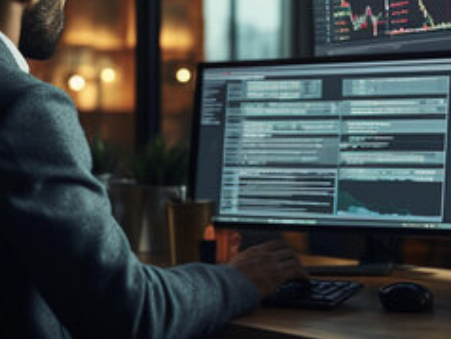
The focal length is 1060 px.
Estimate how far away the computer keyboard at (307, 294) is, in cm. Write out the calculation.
Edges: (265, 303), (362, 285)
Real size ≈ 16.1 cm
Apparent size = √((362 − 265)² + (303 − 285)²) = 99 px
Depth = focal length × real size ÷ apparent size = 1060 × 16.1 ÷ 99 = 172.4 cm
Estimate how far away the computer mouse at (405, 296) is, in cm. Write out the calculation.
Edges: (377, 297), (433, 297)
Real size ≈ 8.9 cm
Apparent size = 433 − 377 = 56 px
Depth = focal length × real size ÷ apparent size = 1060 × 8.9 ÷ 56 = 168.5 cm
